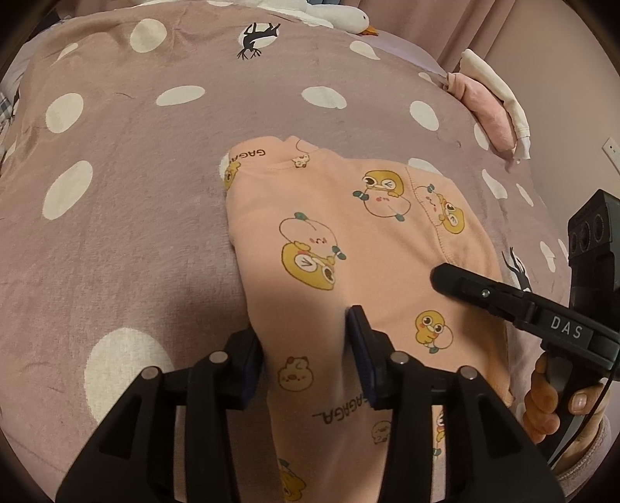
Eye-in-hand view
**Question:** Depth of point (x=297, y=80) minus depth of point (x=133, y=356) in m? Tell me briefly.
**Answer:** 0.192 m.

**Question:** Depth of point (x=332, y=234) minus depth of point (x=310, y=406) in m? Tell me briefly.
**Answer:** 0.051 m.

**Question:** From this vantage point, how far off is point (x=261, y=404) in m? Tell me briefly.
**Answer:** Maybe 0.099 m.

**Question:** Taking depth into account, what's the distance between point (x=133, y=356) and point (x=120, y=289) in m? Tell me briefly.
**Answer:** approx 0.041 m

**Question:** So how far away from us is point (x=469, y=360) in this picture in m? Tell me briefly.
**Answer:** 0.114 m.

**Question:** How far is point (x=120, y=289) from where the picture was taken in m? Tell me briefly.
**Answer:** Around 0.107 m.

